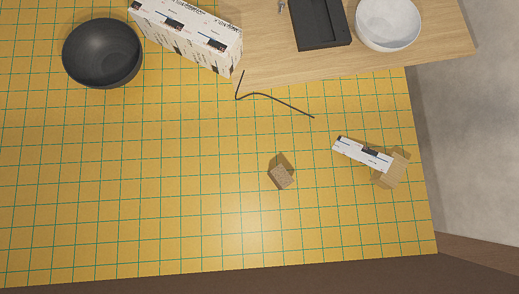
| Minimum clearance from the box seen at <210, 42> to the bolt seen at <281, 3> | 15.5cm |
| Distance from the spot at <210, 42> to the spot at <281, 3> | 26.7cm |
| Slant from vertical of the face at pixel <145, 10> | 90 degrees |
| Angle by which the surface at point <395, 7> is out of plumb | 38 degrees |
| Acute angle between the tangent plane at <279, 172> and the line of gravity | 90 degrees |
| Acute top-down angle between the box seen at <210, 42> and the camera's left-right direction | 27 degrees |
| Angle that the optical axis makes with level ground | 79 degrees |
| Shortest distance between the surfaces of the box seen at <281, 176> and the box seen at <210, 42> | 26.2cm |
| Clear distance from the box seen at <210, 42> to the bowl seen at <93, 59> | 1.6cm |
